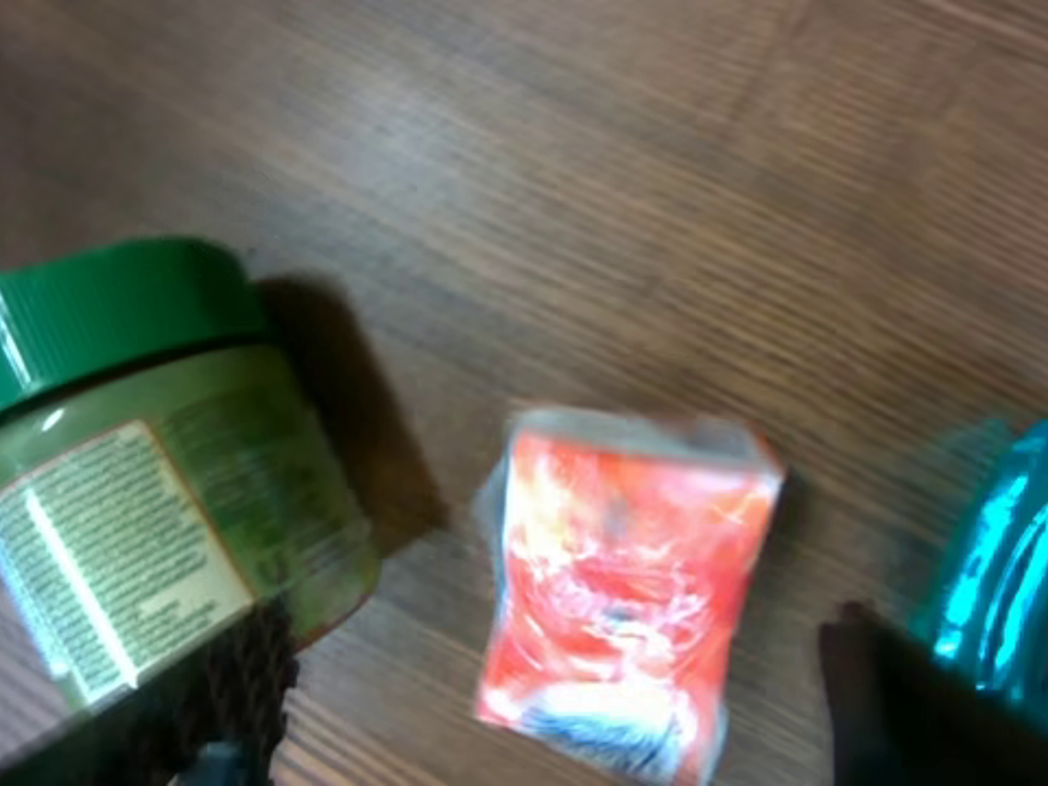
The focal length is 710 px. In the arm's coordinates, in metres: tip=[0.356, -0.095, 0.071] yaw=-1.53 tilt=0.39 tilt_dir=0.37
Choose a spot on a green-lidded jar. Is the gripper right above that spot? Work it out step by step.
Green-lidded jar: pixel (123, 457)
Spot straight below the gripper: (571, 581)
Offset right in the picture ≈ -0.078 m
Offset up in the picture ≈ 0.019 m
Picture right, in the arm's axes = (cos(yaw), sin(yaw)) = (cos(-1.53), sin(-1.53)) = (0.041, -0.999)
Picture up, in the arm's axes = (-sin(yaw), cos(yaw)) = (0.999, 0.041)
Move = offset right · picture right + offset up · picture up = -0.078 · (0.041, -0.999) + 0.019 · (0.999, 0.041) = (0.016, 0.079) m
Goal = tip + move = (0.356, -0.095) + (0.016, 0.079) = (0.372, -0.016) m
Length of the move = √(0.016² + 0.079²) = 0.081 m
Lined up (within 0.02 m)? 0.081 ≥ 0.02, so no
